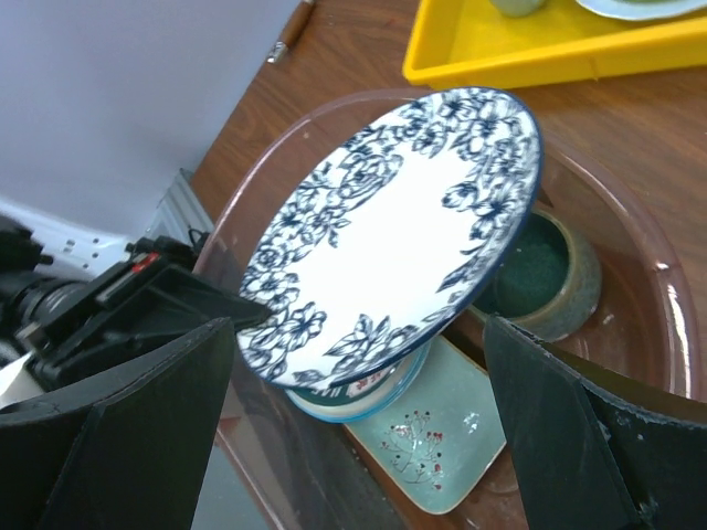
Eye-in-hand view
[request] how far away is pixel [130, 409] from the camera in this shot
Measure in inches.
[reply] 3 in
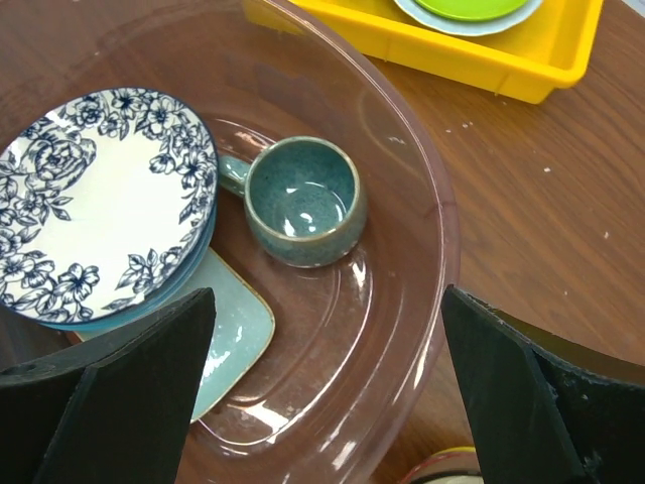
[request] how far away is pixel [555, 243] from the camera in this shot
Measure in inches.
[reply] 15 in
